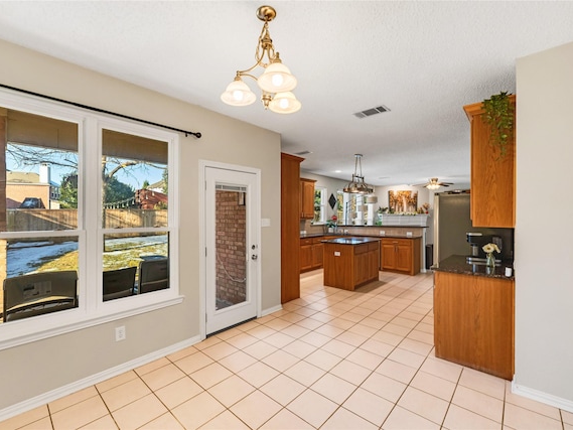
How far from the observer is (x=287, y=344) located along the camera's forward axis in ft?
9.92

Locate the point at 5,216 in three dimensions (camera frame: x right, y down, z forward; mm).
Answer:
(-2053, 8, 1941)

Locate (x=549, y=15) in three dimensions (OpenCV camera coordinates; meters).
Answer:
(1.62, -1.23, 1.75)

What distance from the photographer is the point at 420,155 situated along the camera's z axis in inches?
225

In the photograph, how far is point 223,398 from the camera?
2.13 meters

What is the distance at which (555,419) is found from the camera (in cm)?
193

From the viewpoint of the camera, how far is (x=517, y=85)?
7.32ft

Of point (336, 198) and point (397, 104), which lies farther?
point (336, 198)

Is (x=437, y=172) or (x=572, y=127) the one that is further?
(x=437, y=172)

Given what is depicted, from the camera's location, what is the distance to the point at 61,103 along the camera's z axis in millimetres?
2149

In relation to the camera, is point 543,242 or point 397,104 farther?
point 397,104

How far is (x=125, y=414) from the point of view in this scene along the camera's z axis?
1.94 metres

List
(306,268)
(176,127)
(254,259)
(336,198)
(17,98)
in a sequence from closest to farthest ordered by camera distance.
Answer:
(17,98), (176,127), (254,259), (306,268), (336,198)

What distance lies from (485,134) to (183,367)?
3554 mm

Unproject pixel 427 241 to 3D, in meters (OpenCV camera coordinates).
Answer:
(3.67, 0.69, 7.27)

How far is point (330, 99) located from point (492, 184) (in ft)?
5.78

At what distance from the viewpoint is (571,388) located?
2.02 metres

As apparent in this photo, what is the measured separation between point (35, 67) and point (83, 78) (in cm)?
30

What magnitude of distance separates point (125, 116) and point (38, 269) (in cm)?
148

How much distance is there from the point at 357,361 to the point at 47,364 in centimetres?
263

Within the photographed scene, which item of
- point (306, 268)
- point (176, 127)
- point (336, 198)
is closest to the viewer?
point (176, 127)

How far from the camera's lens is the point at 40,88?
2068 millimetres

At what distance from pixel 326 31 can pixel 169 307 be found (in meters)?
2.83
